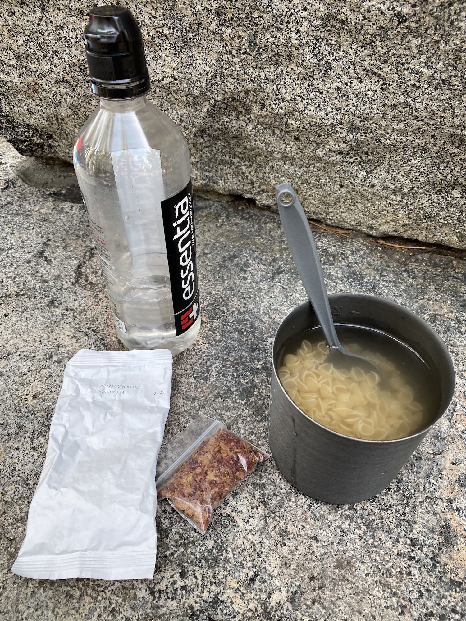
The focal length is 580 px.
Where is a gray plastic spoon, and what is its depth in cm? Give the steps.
Pixel: (314, 277)
Opposite edges: (279, 184), (383, 383)
Apparent size = sqrt((383 - 279)^2 + (383 - 184)^2) = 225 px
True size ≈ 12.9 cm
Distance from the camera = focal length * true size / apparent size = 580 * 12.9 / 225 = 33.3 cm
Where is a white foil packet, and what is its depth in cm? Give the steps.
Pixel: (99, 470)
Opposite edges: (75, 577), (129, 351)
Apparent size = sqrt((129 - 75)^2 + (577 - 351)^2) = 232 px
True size ≈ 14.0 cm
Distance from the camera = focal length * true size / apparent size = 580 * 14.0 / 232 = 35.0 cm
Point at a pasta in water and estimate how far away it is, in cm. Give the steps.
Pixel: (351, 393)
Opposite edges: (280, 366), (425, 423)
Apparent size = sqrt((425 - 280)^2 + (423 - 366)^2) = 156 px
True size ≈ 9.1 cm
Distance from the camera = focal length * true size / apparent size = 580 * 9.1 / 156 = 33.8 cm
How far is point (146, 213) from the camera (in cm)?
39.0
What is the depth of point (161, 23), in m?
0.417
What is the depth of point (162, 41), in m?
0.426
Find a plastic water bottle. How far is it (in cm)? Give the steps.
Pixel: (138, 192)
Opposite edges: (105, 8), (162, 346)
Apparent size = sqrt((162 - 105)^2 + (346 - 8)^2) = 343 px
True size ≈ 22.2 cm
Distance from the camera = focal length * true size / apparent size = 580 * 22.2 / 343 = 37.5 cm
